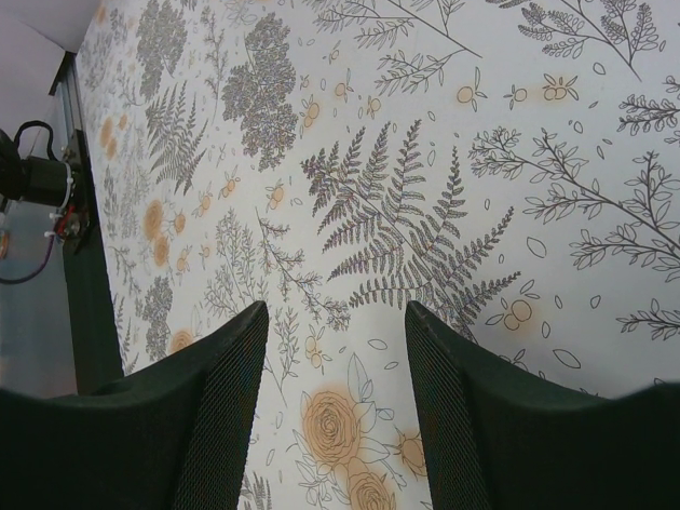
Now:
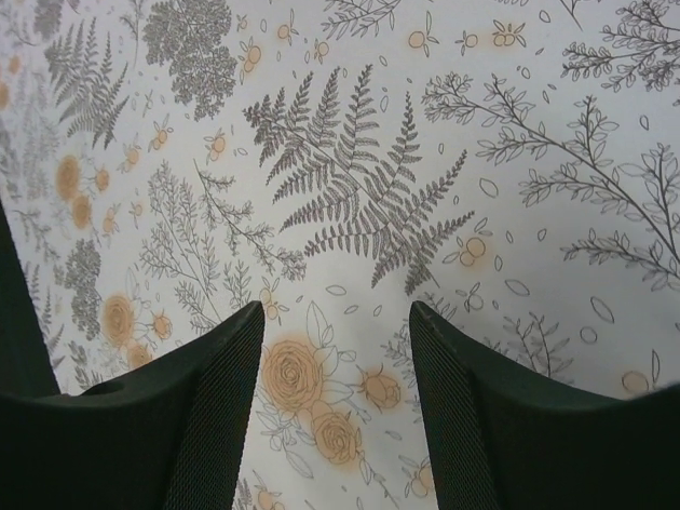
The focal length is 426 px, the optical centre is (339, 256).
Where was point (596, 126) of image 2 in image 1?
[658, 185]
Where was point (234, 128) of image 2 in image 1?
[292, 179]
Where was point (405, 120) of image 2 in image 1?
[451, 175]
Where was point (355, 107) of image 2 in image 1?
[403, 161]
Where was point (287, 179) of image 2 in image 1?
[337, 230]
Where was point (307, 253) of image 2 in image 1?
[351, 304]
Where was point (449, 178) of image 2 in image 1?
[495, 236]
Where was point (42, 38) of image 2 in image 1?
[145, 99]
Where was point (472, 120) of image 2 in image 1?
[520, 176]
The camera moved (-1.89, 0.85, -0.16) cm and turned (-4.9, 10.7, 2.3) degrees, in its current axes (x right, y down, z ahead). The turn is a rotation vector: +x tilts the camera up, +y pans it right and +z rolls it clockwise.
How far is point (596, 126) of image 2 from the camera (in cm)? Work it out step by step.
Same point in image 1: (658, 185)
Lens distortion: small
Without the rotation = (658, 185) rotated by (4.9, -10.7, -2.3) degrees = (549, 147)
Shift in x = 549 - 596 = -47 px
Pixels from centre = 549 - 339 = 210 px
Depth = (focal length * move right - pixels from centre * move ahead) / shift = (426 * (-1.89) - 210 * (-0.16)) / (-47) = (-805.14 - (-33.6)) / (-47) = -771.54 / (-47) = 16.4 cm
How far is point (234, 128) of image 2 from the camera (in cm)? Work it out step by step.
Same point in image 1: (292, 179)
Lens distortion: small
Without the rotation = (292, 179) rotated by (4.9, -10.7, -2.3) degrees = (203, 140)
Shift in x = 203 - 234 = -31 px
Pixels from centre = 203 - 339 = -136 px
Depth = (focal length * move right - pixels from centre * move ahead) / shift = (426 * (-1.89) - (-136) * (-0.16)) / (-31) = (-805.14 - 21.76) / (-31) = -826.9 / (-31) = 26.7 cm
